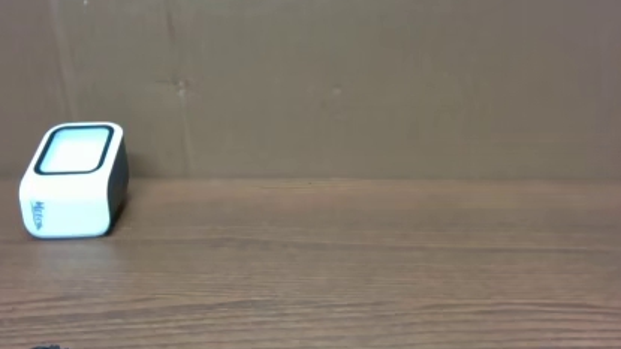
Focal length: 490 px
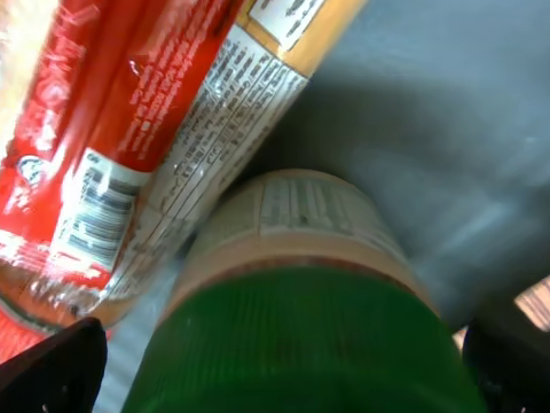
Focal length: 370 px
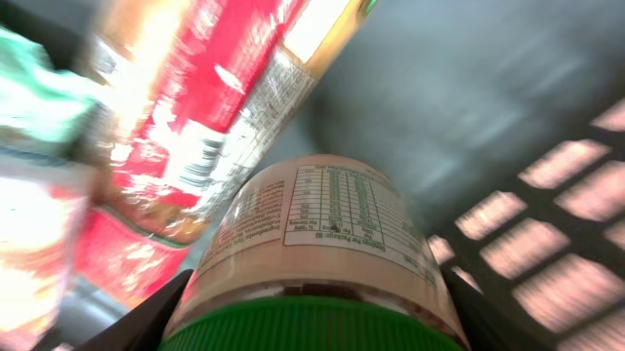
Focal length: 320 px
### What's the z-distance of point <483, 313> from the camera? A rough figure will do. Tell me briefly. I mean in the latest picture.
Looking through the camera, point <483, 313> is about 7 cm away.

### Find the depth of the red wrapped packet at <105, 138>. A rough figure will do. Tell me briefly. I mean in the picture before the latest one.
The red wrapped packet at <105, 138> appears at a camera distance of 8 cm.

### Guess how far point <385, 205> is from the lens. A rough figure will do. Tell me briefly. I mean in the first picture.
Relative to the camera, point <385, 205> sits at a depth of 56 cm.

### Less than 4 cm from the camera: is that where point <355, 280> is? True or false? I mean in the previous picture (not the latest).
false

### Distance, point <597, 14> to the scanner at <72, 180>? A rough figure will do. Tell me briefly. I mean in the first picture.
The estimated distance from the scanner at <72, 180> to point <597, 14> is 59 cm.

